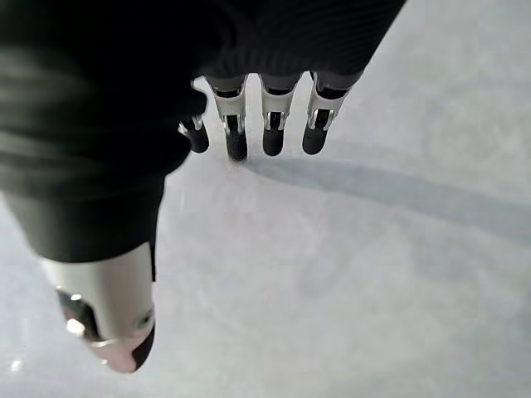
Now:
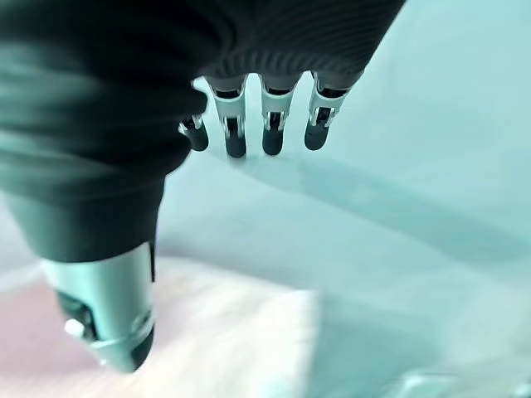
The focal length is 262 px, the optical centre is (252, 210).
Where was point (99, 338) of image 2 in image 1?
on the gripper
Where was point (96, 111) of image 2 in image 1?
on the gripper
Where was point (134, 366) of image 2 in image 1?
on the gripper
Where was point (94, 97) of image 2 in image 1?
on the gripper
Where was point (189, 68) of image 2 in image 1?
on the gripper
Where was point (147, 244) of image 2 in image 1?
on the gripper
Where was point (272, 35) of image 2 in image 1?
on the gripper
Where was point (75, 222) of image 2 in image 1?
on the gripper
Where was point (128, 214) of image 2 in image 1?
on the gripper
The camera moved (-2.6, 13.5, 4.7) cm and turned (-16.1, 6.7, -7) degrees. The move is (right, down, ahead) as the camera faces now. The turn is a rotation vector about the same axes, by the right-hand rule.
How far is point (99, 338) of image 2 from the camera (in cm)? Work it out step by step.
Match in image 1: it moves with the camera, so can't triangulate
Depth by eye ~ 8.1 cm
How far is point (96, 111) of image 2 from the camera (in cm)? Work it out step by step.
Match in image 1: it moves with the camera, so can't triangulate
Depth by eye ~ 5.3 cm
